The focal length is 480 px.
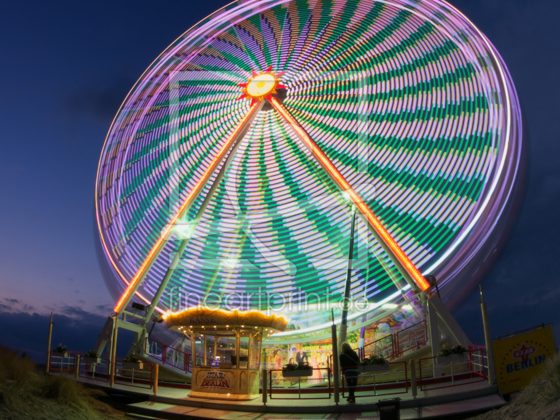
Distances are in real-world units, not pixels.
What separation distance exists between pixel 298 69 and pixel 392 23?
3796 mm

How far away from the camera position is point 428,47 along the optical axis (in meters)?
14.9

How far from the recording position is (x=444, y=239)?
13.4 m

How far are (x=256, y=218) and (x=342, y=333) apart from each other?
26.4 feet

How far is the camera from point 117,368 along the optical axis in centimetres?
1431

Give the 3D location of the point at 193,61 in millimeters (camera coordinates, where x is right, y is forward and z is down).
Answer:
(-3376, 18179, -5756)

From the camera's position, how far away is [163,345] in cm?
1479

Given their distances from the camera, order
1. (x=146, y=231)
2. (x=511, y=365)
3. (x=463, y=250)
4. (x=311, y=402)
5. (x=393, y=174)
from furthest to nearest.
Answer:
(x=146, y=231)
(x=393, y=174)
(x=463, y=250)
(x=311, y=402)
(x=511, y=365)

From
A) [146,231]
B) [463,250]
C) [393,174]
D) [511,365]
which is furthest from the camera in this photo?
[146,231]

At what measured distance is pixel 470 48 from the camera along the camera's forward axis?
1309 cm

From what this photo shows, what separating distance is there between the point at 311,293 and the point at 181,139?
26.9ft

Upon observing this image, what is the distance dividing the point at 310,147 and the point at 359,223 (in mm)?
5185

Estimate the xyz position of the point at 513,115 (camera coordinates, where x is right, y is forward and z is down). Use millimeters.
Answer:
(5890, 12111, -2408)

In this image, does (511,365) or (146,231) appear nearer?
(511,365)

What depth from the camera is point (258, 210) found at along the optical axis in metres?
20.3

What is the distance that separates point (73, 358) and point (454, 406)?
37.6 ft

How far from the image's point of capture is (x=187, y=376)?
591 inches

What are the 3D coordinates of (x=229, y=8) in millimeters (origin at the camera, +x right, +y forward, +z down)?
(-1809, 16650, -7185)

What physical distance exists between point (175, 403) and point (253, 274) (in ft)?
35.6

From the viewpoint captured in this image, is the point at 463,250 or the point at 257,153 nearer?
the point at 463,250

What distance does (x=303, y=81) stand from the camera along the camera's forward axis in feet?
57.7

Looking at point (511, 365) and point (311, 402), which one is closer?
point (511, 365)

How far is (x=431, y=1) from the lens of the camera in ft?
43.8
